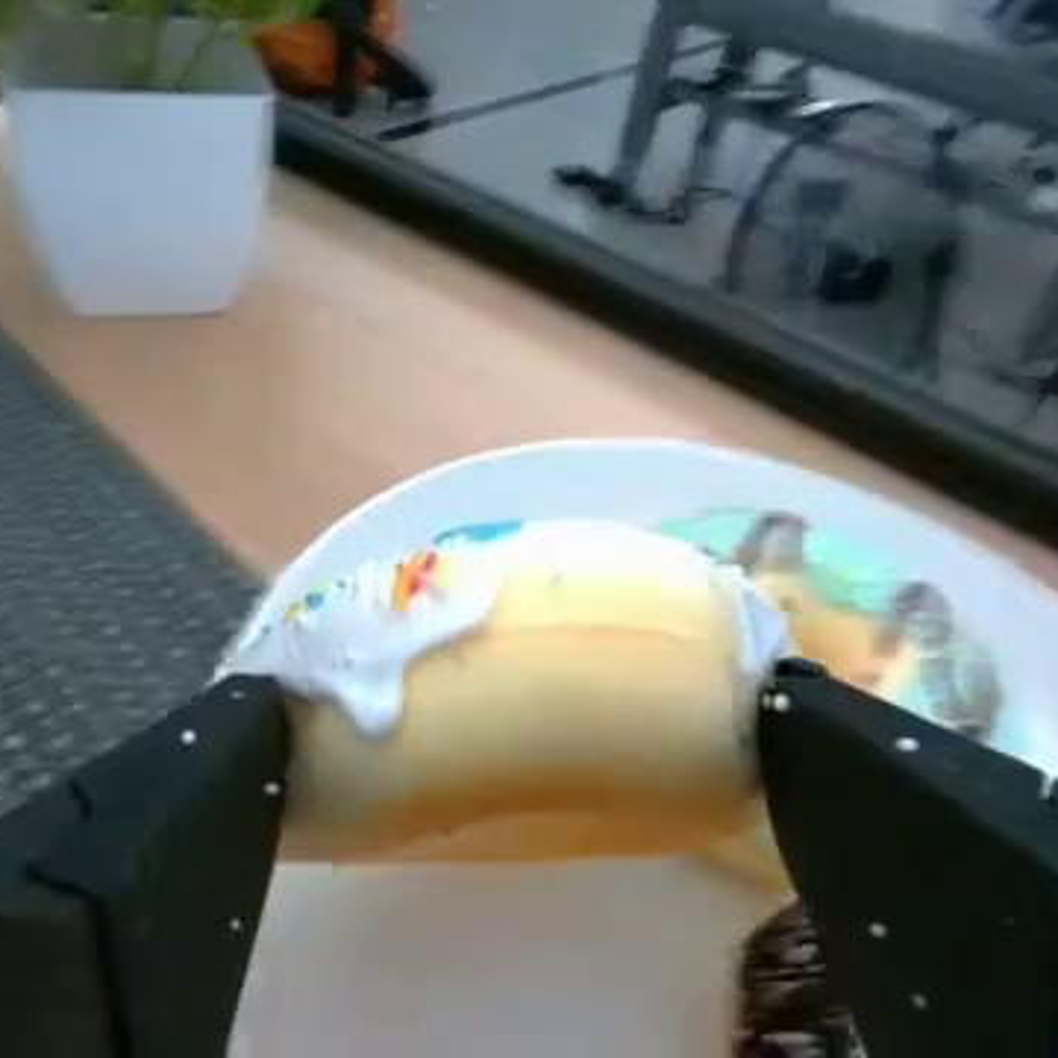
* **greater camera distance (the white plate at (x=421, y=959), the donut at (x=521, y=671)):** the white plate
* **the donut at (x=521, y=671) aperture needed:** 4.8 centimeters
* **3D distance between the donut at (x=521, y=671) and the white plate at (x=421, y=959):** 7.8 centimeters
